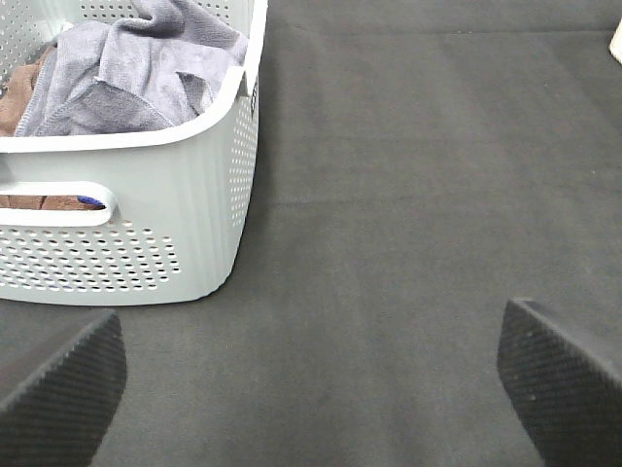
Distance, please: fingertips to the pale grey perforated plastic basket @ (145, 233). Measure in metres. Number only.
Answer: 0.218
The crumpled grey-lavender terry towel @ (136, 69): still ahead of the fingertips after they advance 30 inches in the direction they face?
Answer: no
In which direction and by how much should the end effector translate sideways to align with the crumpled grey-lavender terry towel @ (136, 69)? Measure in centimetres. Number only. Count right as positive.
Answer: -16.8
